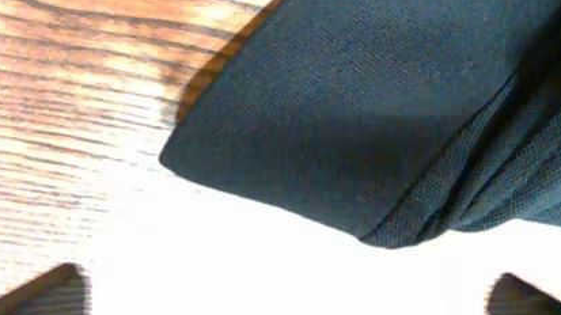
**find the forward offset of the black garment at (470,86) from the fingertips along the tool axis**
Around 2.3 in

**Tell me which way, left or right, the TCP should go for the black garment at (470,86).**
Right

